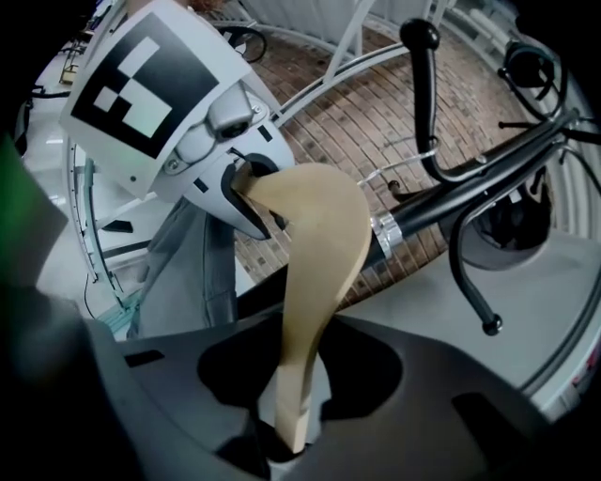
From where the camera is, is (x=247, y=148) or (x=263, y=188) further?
(x=263, y=188)

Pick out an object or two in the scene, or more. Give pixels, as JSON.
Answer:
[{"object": "hanger", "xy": [315, 254]}]

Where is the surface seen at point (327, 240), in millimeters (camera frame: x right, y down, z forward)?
(15, 0, 84)

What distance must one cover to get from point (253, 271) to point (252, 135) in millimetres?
749

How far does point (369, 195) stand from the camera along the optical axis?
516mm

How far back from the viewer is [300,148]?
1.796 feet

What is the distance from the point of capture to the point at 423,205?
3.90 inches

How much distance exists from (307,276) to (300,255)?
0.015 meters

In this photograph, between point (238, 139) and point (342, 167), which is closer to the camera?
point (238, 139)

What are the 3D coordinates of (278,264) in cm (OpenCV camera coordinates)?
(-11.6, 11.9, 69.4)

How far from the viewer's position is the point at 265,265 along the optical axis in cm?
71.9

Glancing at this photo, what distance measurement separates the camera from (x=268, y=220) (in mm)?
653

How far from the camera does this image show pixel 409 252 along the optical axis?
1.661ft

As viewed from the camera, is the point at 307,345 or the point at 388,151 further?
the point at 388,151

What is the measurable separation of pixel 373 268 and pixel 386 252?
1.706 ft

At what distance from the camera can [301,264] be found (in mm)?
87

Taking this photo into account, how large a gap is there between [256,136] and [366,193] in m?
0.529

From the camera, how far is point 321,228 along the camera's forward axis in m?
0.088
